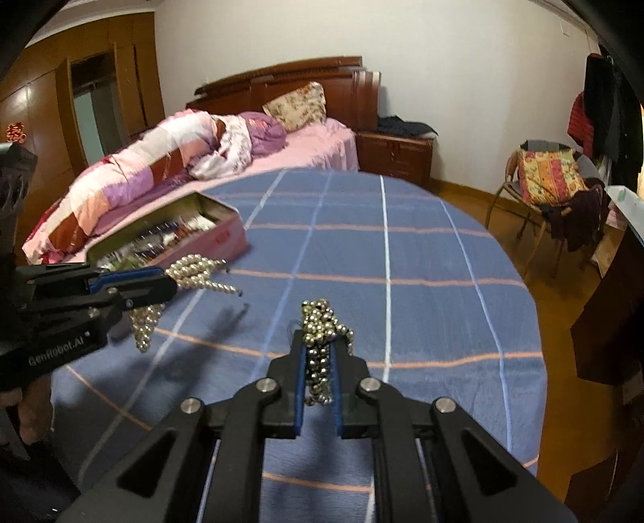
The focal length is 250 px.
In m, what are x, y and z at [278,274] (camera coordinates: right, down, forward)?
(-0.035, -0.001, 0.245)

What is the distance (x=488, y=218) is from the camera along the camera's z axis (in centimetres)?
110.7

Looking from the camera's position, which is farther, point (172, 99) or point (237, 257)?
point (172, 99)

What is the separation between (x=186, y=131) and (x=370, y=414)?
1157 mm

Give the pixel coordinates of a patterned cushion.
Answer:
(548, 181)

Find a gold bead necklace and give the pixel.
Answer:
(322, 322)

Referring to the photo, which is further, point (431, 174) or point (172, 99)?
point (172, 99)

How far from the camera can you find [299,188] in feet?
1.266

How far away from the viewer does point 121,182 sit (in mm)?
704

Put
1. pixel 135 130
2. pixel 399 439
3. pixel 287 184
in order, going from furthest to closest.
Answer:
pixel 135 130, pixel 287 184, pixel 399 439

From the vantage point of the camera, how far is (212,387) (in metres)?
0.157

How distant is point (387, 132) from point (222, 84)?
163.5cm

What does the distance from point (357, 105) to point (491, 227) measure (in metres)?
1.251

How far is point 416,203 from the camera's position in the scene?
0.325 metres

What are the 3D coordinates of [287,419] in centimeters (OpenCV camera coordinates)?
(-0.8, 4.3, 6.5)

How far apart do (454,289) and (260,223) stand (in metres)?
0.249

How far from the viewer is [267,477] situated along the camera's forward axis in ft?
0.347

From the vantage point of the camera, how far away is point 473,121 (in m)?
1.301

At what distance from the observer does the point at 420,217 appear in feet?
0.980
